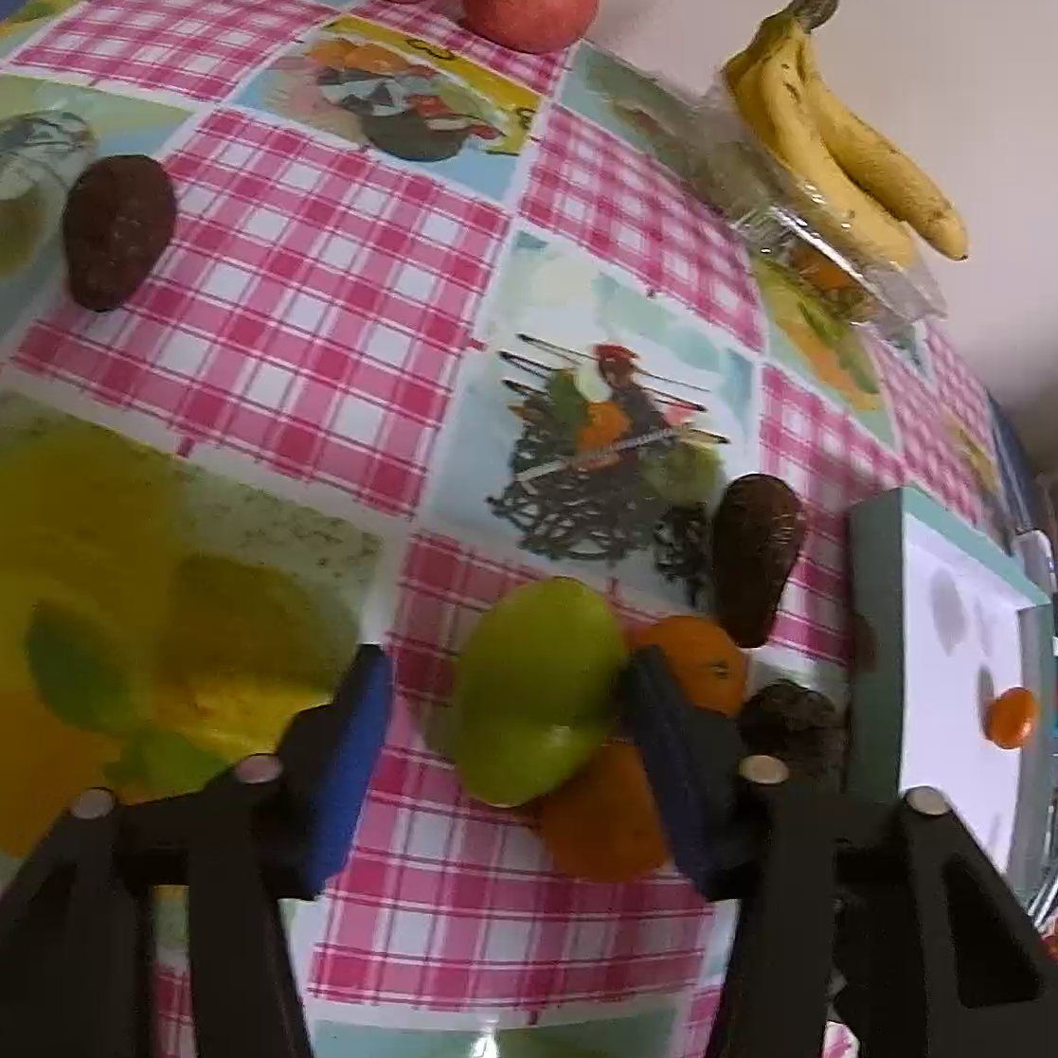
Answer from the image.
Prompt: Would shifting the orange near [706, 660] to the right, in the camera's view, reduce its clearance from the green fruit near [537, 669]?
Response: No

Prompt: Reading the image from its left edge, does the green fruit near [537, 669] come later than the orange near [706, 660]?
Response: No

